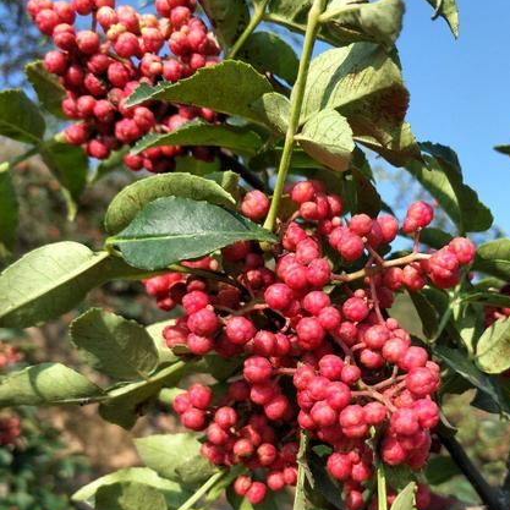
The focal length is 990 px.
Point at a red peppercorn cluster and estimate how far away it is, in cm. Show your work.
Pixel: (310, 345)
Opposite edges: (288, 484), (334, 196)
Apparent size = √((334 − 288)² + (484 − 196)²) = 292 px
Real size ≈ 6.6 cm
Distance from the camera = focal length × real size ÷ apparent size = 990 × 6.6 ÷ 292 = 22.4 cm
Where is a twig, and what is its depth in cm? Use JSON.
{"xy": [475, 476], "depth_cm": 28.6}
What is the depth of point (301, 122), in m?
0.211
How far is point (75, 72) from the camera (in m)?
0.257
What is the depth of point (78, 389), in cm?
23.9
